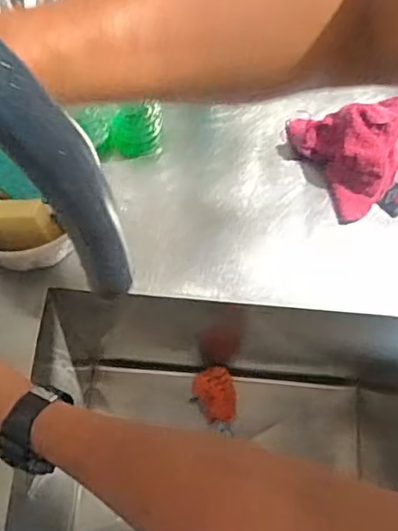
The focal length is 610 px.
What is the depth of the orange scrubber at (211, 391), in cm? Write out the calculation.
Edge pixels: (213, 366), (213, 423)
True size ≈ 8.9 cm
Apparent size = 423 - 366 = 57 px
Depth = focal length × true size / apparent size = 610 × 8.9 / 57 = 95.2 cm
